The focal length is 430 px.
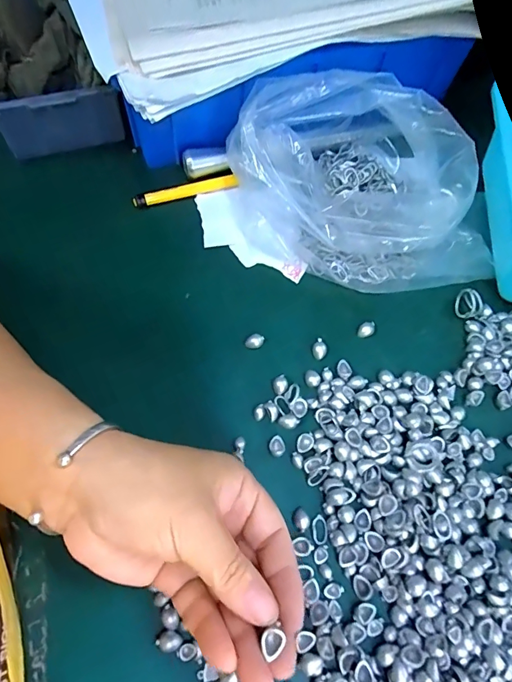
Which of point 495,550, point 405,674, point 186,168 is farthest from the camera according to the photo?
point 186,168

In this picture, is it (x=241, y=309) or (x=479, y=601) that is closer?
(x=479, y=601)

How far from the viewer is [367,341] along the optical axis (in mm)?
309

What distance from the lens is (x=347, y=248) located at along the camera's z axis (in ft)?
1.073

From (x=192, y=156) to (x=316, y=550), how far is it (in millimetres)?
291

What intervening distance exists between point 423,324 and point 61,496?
25.8cm

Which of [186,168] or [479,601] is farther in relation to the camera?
[186,168]

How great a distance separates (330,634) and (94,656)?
4.97 inches

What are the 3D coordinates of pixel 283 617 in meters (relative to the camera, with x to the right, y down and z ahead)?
(0.012, 0.120, 0.186)

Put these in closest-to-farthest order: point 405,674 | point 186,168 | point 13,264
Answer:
point 405,674, point 13,264, point 186,168

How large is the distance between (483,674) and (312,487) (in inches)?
4.96

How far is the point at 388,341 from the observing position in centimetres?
31.0

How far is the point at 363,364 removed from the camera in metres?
0.303

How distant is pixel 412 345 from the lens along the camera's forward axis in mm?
310

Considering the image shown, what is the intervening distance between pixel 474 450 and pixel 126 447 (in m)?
0.218

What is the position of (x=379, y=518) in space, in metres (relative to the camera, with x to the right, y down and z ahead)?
(0.073, 0.106, 0.256)

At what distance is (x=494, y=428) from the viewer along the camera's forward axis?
0.291m

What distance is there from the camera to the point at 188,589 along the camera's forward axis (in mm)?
204

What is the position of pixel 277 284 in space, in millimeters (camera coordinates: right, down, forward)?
(16, -43, 325)

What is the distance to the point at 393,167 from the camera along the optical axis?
34.0 centimetres

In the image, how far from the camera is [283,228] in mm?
330

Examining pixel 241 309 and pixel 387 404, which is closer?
pixel 387 404

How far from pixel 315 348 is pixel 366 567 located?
0.450ft
